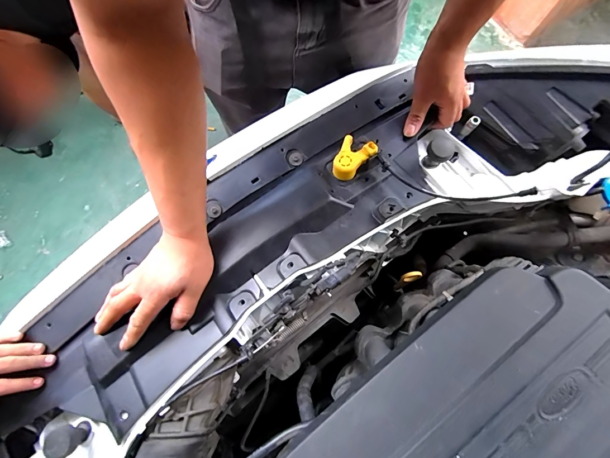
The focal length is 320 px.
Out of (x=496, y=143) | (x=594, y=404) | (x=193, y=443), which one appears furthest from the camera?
(x=496, y=143)

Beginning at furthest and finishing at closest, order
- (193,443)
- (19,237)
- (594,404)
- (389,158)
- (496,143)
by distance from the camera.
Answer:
(19,237) > (496,143) > (389,158) > (193,443) > (594,404)

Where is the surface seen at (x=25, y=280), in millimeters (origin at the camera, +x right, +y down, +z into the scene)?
(-1073, 197, 1245)

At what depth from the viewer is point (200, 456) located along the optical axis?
43.2 cm

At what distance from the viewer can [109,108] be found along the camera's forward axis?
3.206 ft

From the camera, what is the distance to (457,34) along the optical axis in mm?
422

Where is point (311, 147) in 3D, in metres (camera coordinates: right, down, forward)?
(0.011, -0.127, 0.506)

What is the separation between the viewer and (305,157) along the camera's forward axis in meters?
0.502

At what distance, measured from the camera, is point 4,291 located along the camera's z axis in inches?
48.35

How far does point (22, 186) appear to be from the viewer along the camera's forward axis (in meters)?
1.252

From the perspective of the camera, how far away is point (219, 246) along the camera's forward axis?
455 mm

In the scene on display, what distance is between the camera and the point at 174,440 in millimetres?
401

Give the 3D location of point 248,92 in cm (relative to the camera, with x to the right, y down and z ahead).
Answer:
(-10.5, -25.5, 60.6)

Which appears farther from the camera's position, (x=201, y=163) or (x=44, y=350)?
(x=44, y=350)

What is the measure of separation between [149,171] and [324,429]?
35.1cm

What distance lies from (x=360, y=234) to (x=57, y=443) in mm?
454

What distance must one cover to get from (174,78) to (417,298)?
46.9cm

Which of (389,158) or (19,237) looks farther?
(19,237)

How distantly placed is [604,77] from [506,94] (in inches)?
5.05

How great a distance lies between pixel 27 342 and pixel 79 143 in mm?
1137

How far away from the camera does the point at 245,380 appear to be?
1.598ft

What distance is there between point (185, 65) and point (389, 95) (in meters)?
0.333

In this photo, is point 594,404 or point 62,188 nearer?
point 594,404
